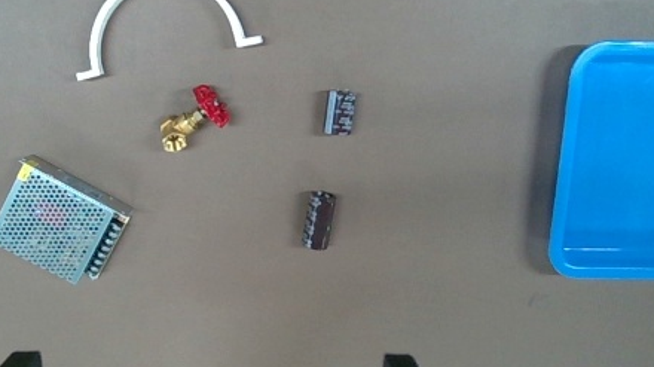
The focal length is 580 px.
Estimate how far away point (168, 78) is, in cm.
63.1
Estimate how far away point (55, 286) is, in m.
0.677
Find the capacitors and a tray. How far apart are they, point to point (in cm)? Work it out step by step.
Capacitors: at (318, 220), depth ≈ 63.5 cm
Tray: at (638, 253), depth ≈ 67.0 cm
Offset across the image ≈ 38.2 cm
Depth offset = 67.0 − 63.5 = 3.5 cm
Total distance = √(offset across the image² + depth offset²) = √(38.2² + 3.5²) = 38.4 cm
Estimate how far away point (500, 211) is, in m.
0.666
